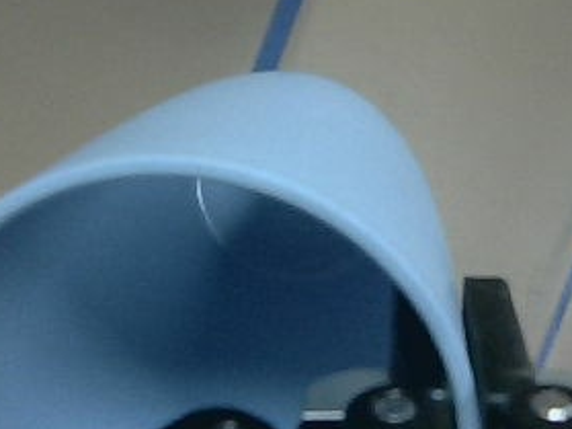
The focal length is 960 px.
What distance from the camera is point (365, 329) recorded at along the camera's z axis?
22.5 centimetres

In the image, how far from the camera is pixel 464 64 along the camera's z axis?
0.391m

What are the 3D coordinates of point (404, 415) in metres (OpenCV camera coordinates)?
(0.014, 0.023, 0.115)

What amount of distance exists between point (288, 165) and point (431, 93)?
25.5 cm

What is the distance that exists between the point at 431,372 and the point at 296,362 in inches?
3.78

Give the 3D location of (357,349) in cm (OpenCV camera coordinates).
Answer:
(1.6, 3.0, 22.1)

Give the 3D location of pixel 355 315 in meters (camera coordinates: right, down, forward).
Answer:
(0.017, 0.024, 0.231)

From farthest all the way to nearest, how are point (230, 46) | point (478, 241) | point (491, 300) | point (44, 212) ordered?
point (478, 241) → point (230, 46) → point (44, 212) → point (491, 300)

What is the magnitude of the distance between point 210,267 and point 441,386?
0.128 metres

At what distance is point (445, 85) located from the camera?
0.388 metres

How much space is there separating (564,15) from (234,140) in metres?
0.316

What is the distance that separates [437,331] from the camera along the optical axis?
0.128 metres

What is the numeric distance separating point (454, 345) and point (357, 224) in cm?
2.0

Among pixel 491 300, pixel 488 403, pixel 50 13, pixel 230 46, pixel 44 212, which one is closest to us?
pixel 488 403

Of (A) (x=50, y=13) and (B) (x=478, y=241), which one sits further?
(B) (x=478, y=241)

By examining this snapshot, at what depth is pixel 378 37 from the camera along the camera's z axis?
353mm

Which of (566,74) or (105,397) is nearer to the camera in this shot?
(105,397)

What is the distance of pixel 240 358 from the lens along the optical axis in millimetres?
222

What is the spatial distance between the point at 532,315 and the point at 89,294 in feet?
1.151

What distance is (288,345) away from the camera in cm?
22.8

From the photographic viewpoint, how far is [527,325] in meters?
0.507

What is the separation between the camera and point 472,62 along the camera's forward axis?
0.393 m

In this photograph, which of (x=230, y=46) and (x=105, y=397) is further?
(x=230, y=46)
